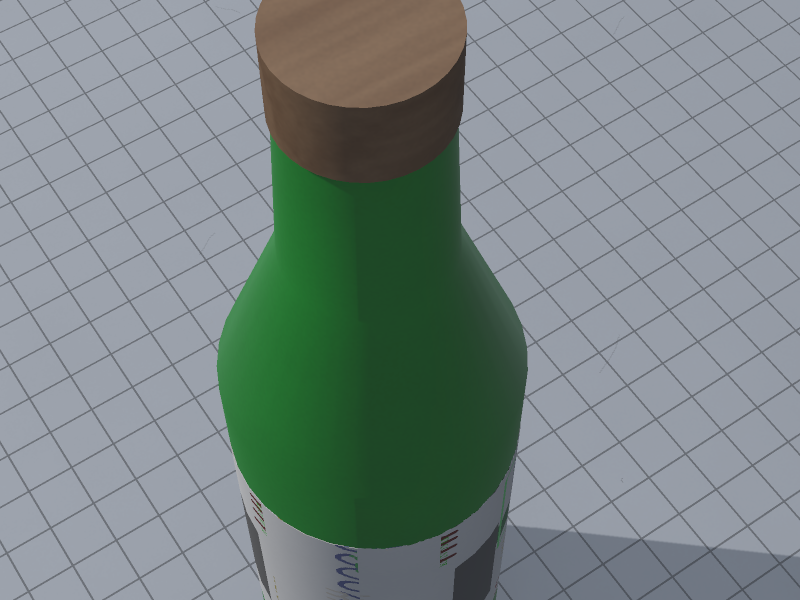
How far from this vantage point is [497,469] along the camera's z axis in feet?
0.965

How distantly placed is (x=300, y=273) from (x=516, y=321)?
59 millimetres

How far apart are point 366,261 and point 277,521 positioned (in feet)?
0.275

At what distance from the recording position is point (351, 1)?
0.710 ft

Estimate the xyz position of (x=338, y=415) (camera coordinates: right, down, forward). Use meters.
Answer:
(-0.011, 0.020, 0.265)

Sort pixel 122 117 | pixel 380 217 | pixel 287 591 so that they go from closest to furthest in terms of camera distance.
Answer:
pixel 380 217
pixel 287 591
pixel 122 117

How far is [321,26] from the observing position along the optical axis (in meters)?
0.214

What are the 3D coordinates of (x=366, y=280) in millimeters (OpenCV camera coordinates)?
(-5, -3, 242)

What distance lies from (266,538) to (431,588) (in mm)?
36

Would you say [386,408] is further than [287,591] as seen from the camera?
No

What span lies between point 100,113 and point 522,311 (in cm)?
15.7

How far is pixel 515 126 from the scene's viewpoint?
49.9 centimetres

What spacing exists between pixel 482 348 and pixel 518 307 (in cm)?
19.3

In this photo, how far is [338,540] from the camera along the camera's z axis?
0.967 ft

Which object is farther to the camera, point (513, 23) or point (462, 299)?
point (513, 23)

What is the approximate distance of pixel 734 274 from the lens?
1.534ft

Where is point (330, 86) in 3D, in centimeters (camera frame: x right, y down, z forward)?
(-1.0, -2.9, 20.8)

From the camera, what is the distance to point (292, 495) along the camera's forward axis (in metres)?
0.285

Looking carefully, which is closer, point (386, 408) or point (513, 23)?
point (386, 408)

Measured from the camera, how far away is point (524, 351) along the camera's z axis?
291 millimetres

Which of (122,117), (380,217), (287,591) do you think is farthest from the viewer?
(122,117)

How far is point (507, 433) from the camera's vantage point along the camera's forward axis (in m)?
0.286
